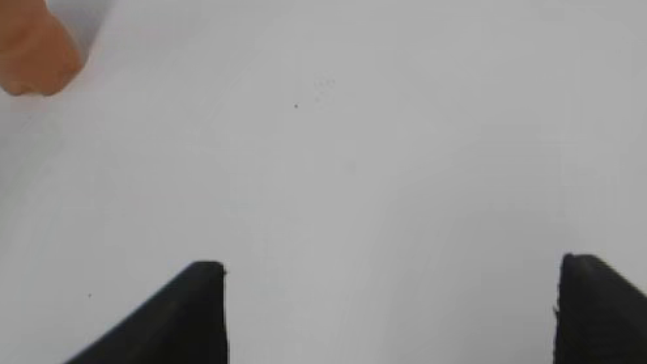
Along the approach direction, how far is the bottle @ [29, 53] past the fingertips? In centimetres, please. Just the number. 34.4
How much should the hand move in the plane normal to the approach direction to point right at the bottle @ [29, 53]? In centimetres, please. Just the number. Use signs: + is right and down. (-24.3, 3.5)
